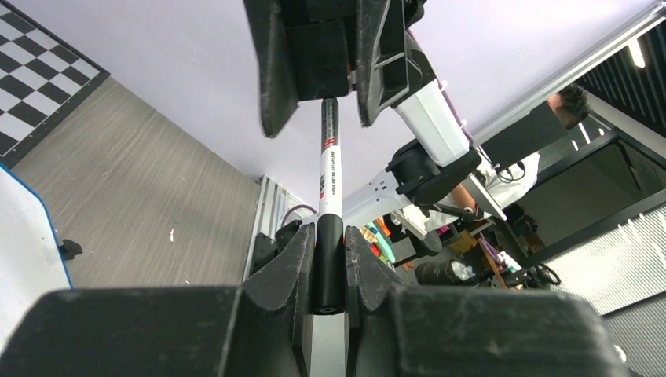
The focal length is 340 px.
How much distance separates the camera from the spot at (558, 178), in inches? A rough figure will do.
202 inches.
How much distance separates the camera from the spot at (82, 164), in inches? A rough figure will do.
21 inches.
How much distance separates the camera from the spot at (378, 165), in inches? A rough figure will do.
36 inches.
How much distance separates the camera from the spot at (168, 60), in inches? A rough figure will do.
28 inches.
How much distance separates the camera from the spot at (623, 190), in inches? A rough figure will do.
176 inches.
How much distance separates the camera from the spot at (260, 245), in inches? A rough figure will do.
29 inches.
